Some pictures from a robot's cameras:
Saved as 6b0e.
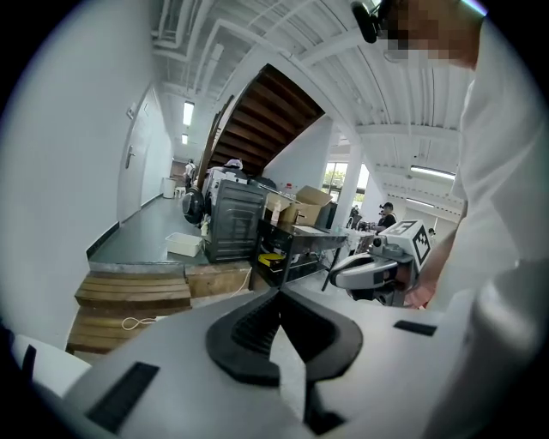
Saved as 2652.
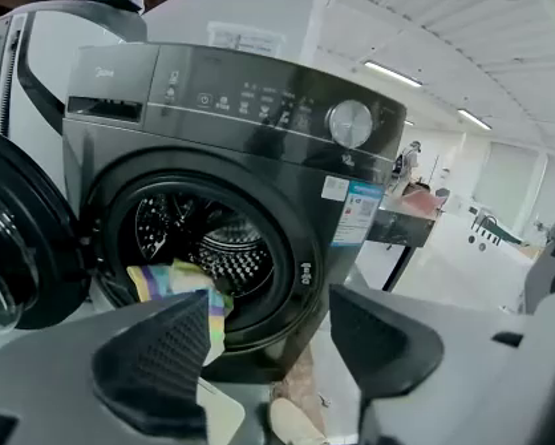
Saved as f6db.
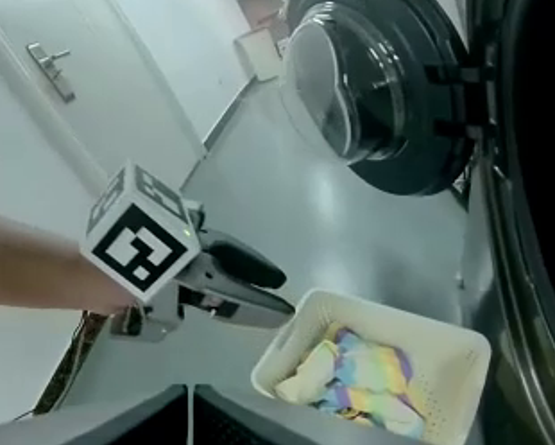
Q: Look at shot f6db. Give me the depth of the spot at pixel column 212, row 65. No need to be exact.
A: 2.8 m
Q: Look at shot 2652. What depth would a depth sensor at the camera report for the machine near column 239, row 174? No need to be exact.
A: 0.3 m
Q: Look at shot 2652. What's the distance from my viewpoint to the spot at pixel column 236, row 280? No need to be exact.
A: 0.5 m
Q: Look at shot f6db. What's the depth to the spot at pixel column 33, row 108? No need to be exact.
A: 0.8 m
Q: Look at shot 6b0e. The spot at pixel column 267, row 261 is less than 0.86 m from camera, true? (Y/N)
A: N
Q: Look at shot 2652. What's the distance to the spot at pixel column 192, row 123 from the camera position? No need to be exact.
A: 0.2 m
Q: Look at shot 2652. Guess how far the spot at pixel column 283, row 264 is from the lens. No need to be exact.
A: 0.4 m
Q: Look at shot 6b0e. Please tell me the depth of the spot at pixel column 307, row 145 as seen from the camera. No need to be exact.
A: 2.2 m
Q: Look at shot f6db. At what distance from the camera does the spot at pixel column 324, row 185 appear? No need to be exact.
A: 1.3 m
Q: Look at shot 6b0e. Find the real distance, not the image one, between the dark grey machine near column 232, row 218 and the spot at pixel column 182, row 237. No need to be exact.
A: 0.8 m
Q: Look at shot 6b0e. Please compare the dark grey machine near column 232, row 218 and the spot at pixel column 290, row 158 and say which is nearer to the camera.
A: The dark grey machine near column 232, row 218
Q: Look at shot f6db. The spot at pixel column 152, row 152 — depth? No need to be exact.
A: 1.6 m
